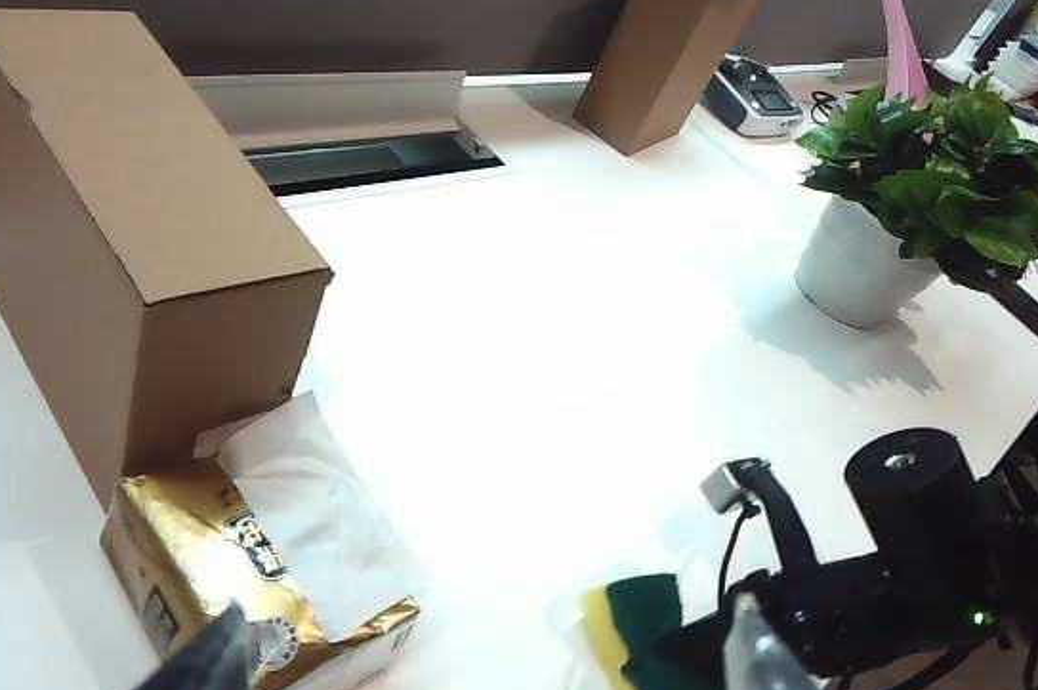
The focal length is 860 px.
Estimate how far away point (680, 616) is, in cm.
55.8
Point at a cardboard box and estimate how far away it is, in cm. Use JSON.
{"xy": [128, 235], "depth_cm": 39.2}
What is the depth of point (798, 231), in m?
1.16
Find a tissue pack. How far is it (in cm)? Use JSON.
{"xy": [254, 586], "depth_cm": 41.1}
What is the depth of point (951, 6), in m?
2.05
